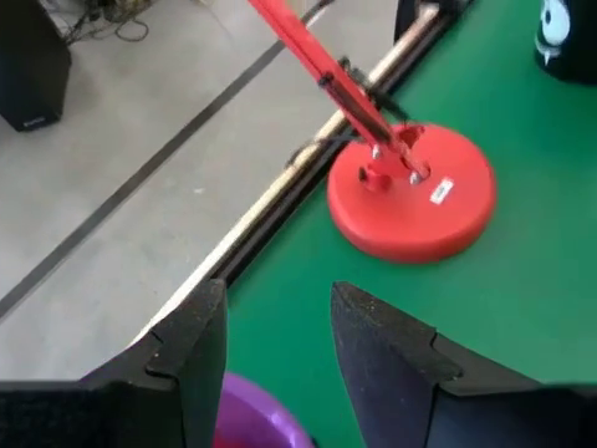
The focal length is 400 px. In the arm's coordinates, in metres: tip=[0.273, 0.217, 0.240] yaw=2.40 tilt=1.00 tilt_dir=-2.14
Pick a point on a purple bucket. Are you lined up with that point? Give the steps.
Purple bucket: at (255, 424)
Where the gripper would land, going straight down: (340, 437)
Gap right in the image: about -0.037 m
Gap up in the image: about -0.010 m (measured in the arm's xy plane; from this camera angle, the point appears above the landing spot)
Image right, in the arm's axes = (cos(yaw), sin(yaw)) = (cos(2.40), sin(2.40)) = (-0.737, 0.675)
Image up, in the arm's axes = (-sin(yaw), cos(yaw)) = (-0.675, -0.737)
Move = gap right * image right + gap up * image up = -0.037 * (-0.737, 0.675) + (-0.010) * (-0.675, -0.737) = (0.034, -0.018) m
New position = tip + move = (0.273, 0.217) + (0.034, -0.018) = (0.307, 0.199) m
Length of the move = sqrt(0.034^2 + (-0.018)^2) = 0.038 m
Lined up (within 0.02 m)? 0.038 >= 0.02, so no
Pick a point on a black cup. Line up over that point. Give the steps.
Black cup: at (586, 35)
Where the gripper would land, going straight down: (340, 437)
Gap right in the image: about 0.271 m
Gap up in the image: about 0.312 m
Image right, in the arm's axes = (cos(yaw), sin(yaw)) = (cos(2.40), sin(2.40)) = (-0.737, 0.675)
Image up, in the arm's axes = (-sin(yaw), cos(yaw)) = (-0.675, -0.737)
Move = gap right * image right + gap up * image up = 0.271 * (-0.737, 0.675) + 0.312 * (-0.675, -0.737) = (-0.410, -0.047) m
New position = tip + move = (0.273, 0.217) + (-0.410, -0.047) = (-0.137, 0.170) m
Length of the move = sqrt((-0.410)^2 + (-0.047)^2) = 0.413 m
Lined up to begin with (within 0.02 m)? 0.413 >= 0.02, so no
